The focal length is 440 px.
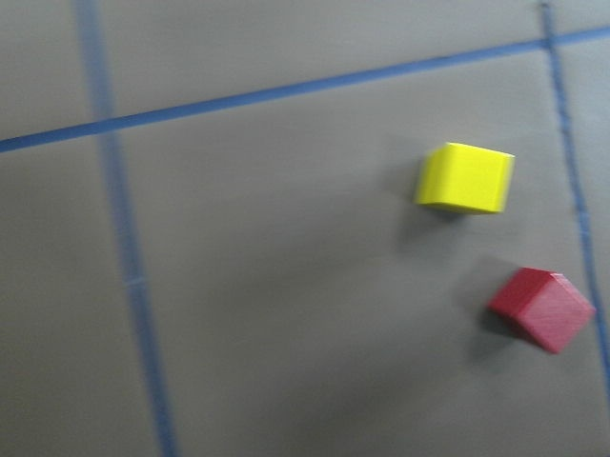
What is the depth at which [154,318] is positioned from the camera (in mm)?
379

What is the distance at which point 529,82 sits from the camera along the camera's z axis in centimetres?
40.5

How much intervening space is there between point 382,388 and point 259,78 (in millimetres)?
295

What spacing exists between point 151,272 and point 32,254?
0.322 ft

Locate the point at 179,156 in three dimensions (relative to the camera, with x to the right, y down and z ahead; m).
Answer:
(-0.108, -0.064, 0.380)

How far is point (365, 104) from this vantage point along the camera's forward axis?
393 mm

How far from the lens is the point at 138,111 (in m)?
0.377

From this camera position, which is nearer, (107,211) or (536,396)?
(107,211)

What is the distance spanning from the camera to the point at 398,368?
1.301ft

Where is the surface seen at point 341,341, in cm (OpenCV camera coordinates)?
(3.2, 9.8, 39.2)

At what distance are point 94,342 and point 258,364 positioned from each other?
140 millimetres

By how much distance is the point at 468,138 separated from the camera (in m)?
0.400

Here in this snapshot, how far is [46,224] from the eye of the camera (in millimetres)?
371

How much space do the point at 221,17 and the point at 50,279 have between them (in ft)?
0.873

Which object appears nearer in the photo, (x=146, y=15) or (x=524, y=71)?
(x=146, y=15)

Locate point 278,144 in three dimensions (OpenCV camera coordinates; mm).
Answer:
(-23, -76, 387)

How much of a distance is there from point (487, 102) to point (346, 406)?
30.1 centimetres

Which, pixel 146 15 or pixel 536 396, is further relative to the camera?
pixel 536 396

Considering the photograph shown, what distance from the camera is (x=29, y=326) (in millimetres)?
370

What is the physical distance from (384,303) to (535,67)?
10.12 inches

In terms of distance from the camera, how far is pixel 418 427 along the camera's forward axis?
0.398 metres
